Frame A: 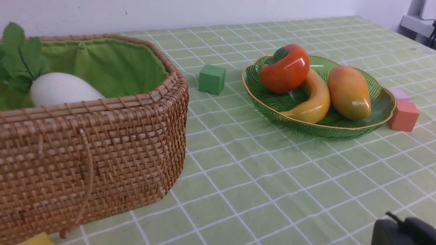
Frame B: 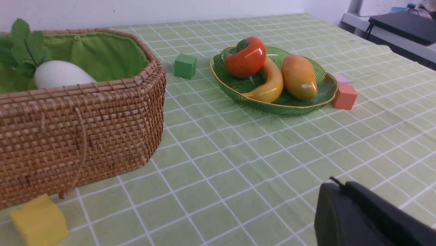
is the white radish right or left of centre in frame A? left
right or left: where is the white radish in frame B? left
